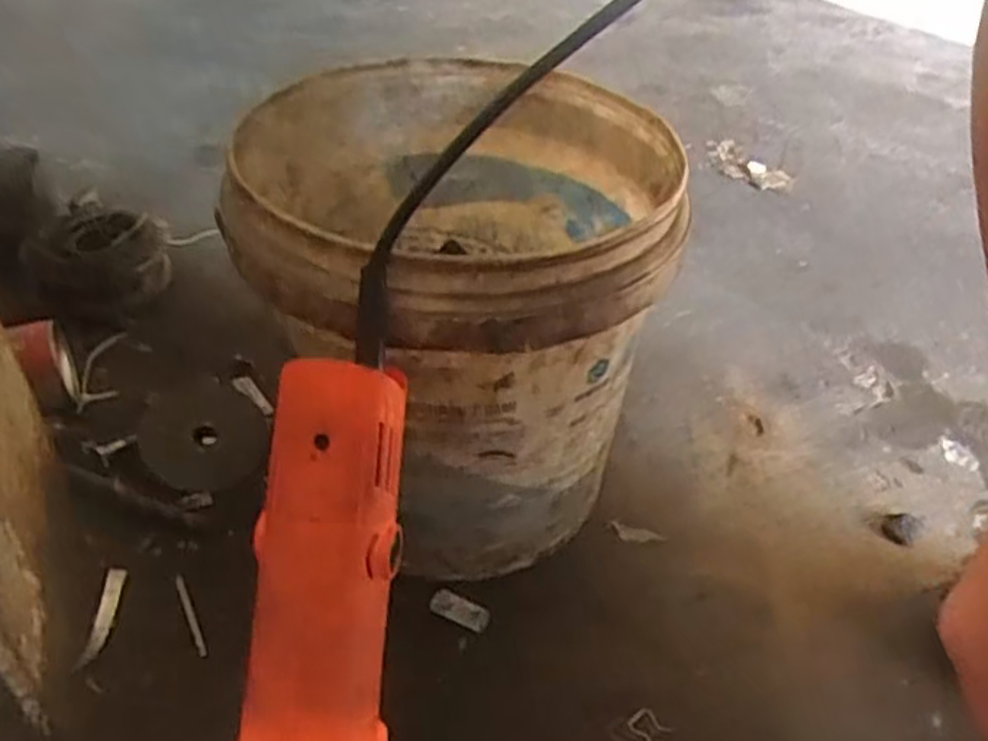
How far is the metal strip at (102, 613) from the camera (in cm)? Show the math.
Opposite edges: (116, 568), (83, 668)
True size ≈ 6.4 cm
Size in pixels = sqrt((116 - 83)^2 + (668 - 568)^2) = 105 px
Focal length ≈ 850 px
Depth = focal length * true size / size in pixels = 850 * 6.4 / 105 = 51.8 cm
